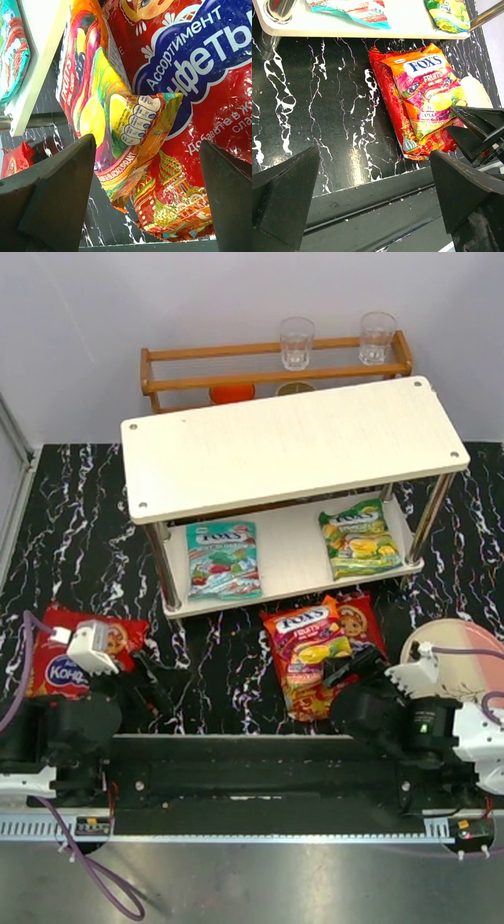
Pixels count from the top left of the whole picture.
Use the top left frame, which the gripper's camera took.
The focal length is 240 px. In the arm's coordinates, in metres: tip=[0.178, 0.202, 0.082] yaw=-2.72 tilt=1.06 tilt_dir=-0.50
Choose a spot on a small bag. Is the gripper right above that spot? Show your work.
Small bag: pixel (101, 101)
Where the gripper would land: (145, 146)
Offset right in the image ≈ -0.018 m
Offset up in the image ≈ 0.029 m
Image right, in the arm's axes = (cos(yaw), sin(yaw)) = (cos(-2.72), sin(-2.72)) = (-0.912, -0.409)
Image up, in the arm's axes = (-sin(yaw), cos(yaw)) = (0.409, -0.912)
Move = offset right × image right + offset up × image up = -0.018 × (-0.912, -0.409) + 0.029 × (0.409, -0.912) = (0.028, -0.019) m
Goal = tip + move = (0.178, 0.202) + (0.028, -0.019) = (0.206, 0.183) m
Distance to move = √(0.028² + (-0.019)²) = 0.034 m
Lined up (within 0.02 m)? 0.034 ≥ 0.02, so no
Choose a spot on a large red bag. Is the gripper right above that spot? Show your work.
Large red bag: pixel (225, 71)
Where the gripper would land: (145, 146)
Offset right in the image ≈ 0.038 m
Offset up in the image ≈ 0.045 m
Image right, in the arm's axes = (cos(yaw), sin(yaw)) = (cos(-2.72), sin(-2.72)) = (-0.912, -0.409)
Image up, in the arm's axes = (-sin(yaw), cos(yaw)) = (0.409, -0.912)
Move = offset right × image right + offset up × image up = 0.038 × (-0.912, -0.409) + 0.045 × (0.409, -0.912) = (-0.016, -0.057) m
Goal = tip + move = (0.178, 0.202) + (-0.016, -0.057) = (0.162, 0.145) m
Distance to move = √((-0.016)² + (-0.057)²) = 0.059 m
Lined up (within 0.02 m)? 0.059 ≥ 0.02, so no
